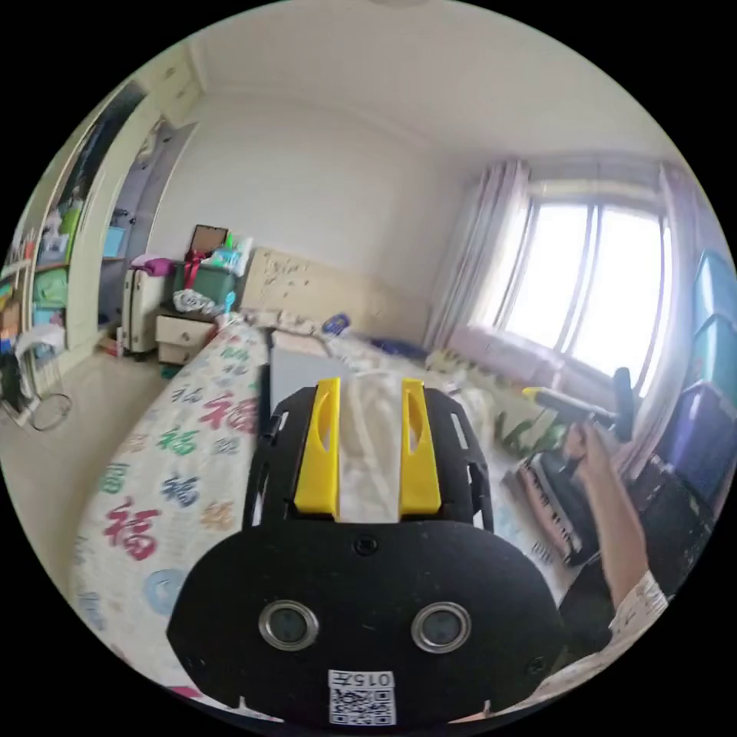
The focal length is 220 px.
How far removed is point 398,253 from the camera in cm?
248.7

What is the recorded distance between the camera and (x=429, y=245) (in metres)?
2.544

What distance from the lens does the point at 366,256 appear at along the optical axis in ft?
7.815

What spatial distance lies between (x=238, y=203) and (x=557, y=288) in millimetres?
3504

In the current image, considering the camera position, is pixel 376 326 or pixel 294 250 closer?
pixel 294 250

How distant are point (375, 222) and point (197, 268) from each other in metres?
2.007

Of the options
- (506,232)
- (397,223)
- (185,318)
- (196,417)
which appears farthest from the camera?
(397,223)

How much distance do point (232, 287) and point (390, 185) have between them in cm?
220.2

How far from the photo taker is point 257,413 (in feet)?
2.569

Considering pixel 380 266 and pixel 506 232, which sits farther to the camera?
pixel 380 266

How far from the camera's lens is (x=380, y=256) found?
243.7 centimetres

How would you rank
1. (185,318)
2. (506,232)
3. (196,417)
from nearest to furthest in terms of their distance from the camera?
(196,417) < (185,318) < (506,232)

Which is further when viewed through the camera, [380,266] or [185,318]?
[380,266]

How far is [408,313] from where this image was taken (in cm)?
287.6

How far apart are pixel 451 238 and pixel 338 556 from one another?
3.360 m

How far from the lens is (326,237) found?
2133 millimetres

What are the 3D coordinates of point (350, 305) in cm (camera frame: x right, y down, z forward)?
(-28.1, -85.1, 252.9)

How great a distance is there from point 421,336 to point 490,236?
163.0 cm

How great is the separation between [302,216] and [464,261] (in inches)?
76.96

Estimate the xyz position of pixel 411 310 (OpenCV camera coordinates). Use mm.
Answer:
(531, -906, 2877)

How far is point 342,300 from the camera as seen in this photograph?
2.469 meters

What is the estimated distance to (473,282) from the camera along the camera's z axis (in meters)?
2.119

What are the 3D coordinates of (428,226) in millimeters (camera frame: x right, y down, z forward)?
(737, -1997, 2412)
